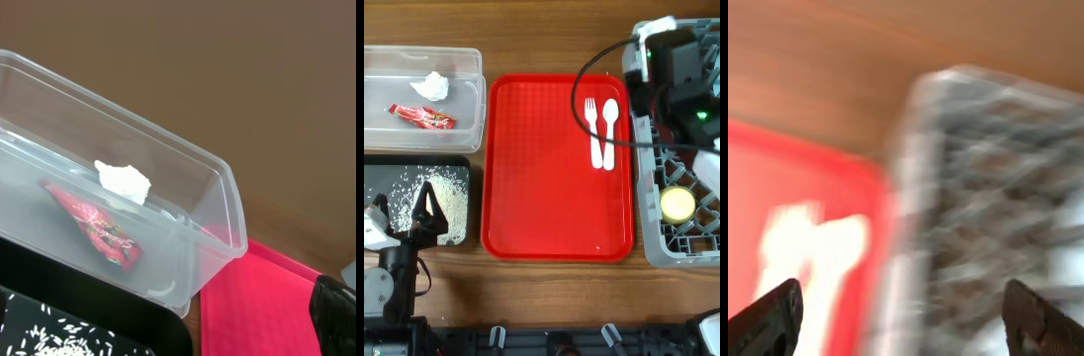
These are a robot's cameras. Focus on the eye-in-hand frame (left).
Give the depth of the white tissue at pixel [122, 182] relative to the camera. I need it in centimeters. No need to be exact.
38 cm.
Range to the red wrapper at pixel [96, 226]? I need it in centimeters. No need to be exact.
About 27 cm.
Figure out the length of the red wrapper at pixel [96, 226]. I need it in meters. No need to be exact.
I'd put the red wrapper at pixel [96, 226] at 0.10 m.
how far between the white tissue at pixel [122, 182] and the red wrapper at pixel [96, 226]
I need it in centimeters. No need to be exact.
My estimate is 11 cm.
